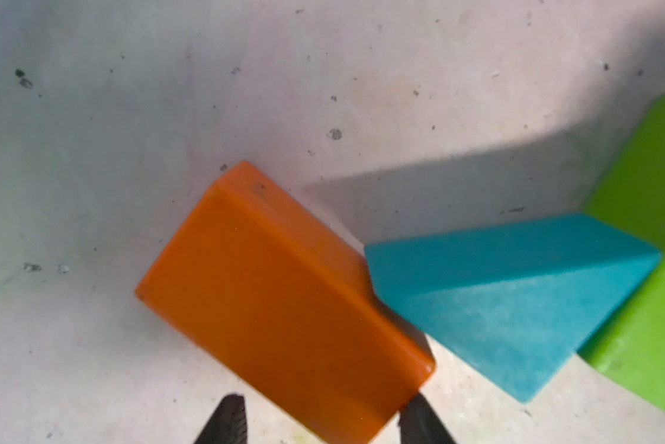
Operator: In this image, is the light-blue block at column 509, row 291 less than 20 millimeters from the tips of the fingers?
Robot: No.
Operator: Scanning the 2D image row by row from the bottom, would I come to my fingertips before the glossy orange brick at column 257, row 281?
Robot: Yes.
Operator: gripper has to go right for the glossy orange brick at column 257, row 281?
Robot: No.
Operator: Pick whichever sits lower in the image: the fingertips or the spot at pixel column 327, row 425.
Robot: The spot at pixel column 327, row 425.
